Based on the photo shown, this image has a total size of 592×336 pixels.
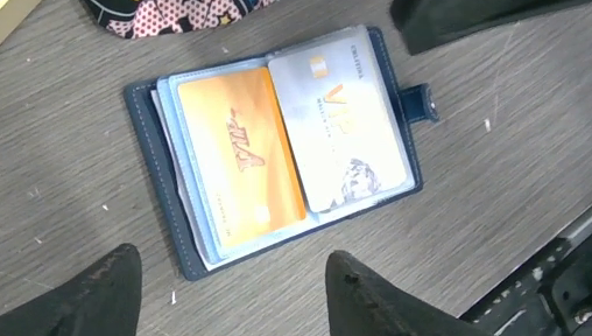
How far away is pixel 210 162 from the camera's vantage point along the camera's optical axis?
0.824 feet

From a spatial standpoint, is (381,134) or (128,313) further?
(381,134)

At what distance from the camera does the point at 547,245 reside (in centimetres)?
37.7

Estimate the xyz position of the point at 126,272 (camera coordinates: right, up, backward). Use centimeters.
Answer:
(-4.4, -2.7, -12.4)

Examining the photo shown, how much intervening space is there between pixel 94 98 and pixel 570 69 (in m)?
0.33

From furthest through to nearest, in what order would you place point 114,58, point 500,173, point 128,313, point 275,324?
point 500,173, point 275,324, point 114,58, point 128,313

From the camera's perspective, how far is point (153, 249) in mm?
248

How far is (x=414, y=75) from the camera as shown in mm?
328

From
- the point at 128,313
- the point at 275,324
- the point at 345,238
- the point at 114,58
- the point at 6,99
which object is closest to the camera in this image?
the point at 128,313

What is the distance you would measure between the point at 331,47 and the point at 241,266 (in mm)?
128

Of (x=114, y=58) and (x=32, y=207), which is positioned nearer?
(x=32, y=207)

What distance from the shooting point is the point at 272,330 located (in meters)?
0.27

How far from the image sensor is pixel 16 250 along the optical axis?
8.64 inches

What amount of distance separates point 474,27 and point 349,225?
141mm

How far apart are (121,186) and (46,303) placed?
156 millimetres

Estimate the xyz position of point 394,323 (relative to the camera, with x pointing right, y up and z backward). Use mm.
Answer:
(17, -27, -89)

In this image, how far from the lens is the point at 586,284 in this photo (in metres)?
0.37

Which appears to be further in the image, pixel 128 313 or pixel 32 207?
pixel 32 207

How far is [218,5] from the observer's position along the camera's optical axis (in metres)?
0.26

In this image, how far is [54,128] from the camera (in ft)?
0.76

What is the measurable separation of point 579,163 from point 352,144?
20.4 centimetres

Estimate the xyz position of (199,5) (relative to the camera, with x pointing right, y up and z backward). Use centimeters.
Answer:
(-5.0, 8.3, -25.9)

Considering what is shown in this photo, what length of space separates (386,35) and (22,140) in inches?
8.51
